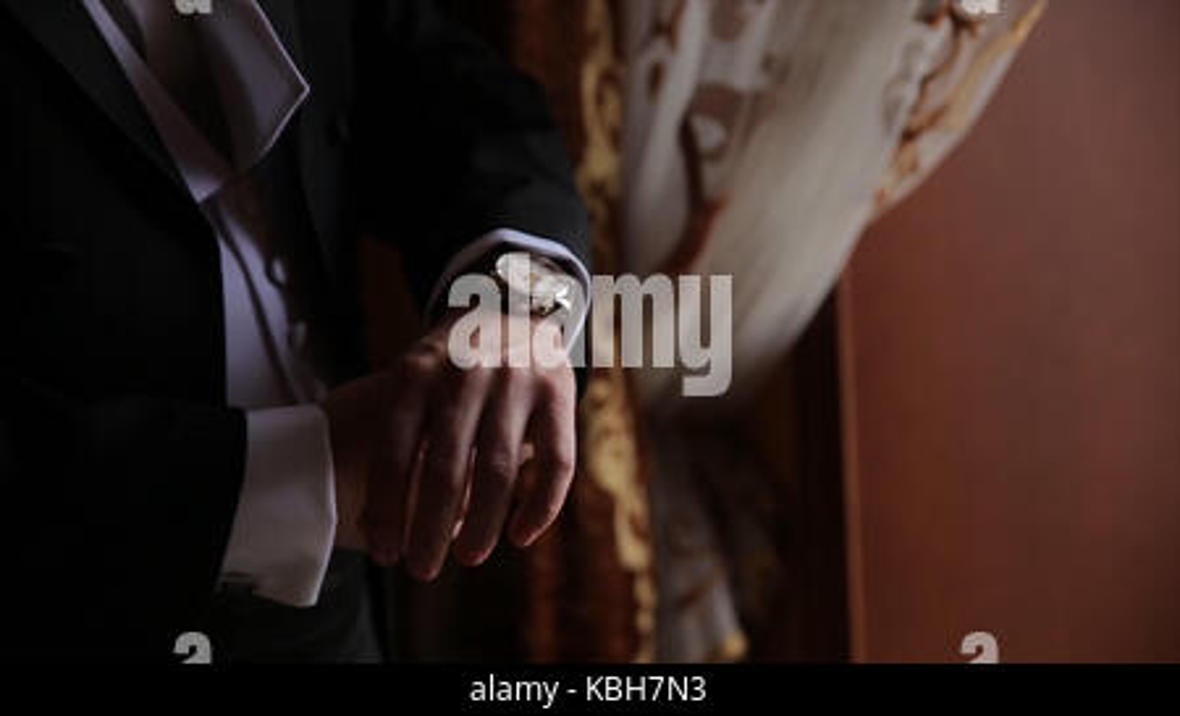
Query: At what distance from the camera does the shirt cuff near (284,507) appear? [inches] Roughly is fine. Just the number.
Result: 29
